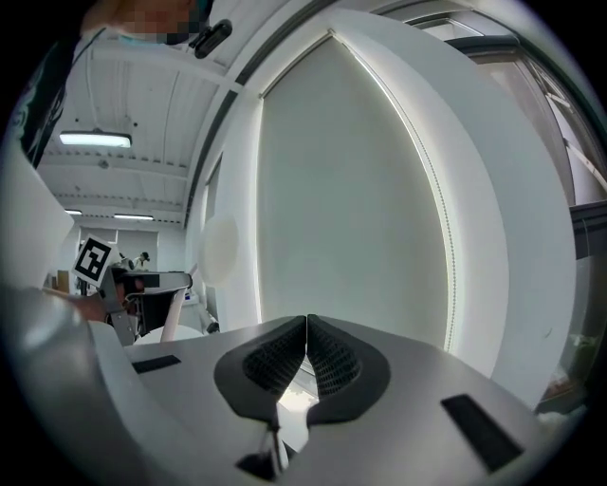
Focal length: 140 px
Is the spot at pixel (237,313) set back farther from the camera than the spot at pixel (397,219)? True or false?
True
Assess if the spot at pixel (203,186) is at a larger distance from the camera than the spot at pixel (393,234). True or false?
True
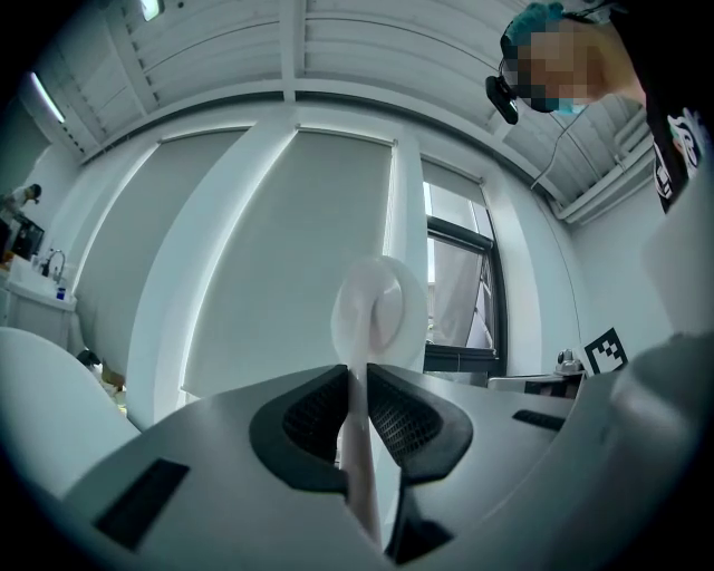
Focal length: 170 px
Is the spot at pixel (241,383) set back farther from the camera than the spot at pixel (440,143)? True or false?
False
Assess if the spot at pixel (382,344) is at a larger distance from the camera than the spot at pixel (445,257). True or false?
False
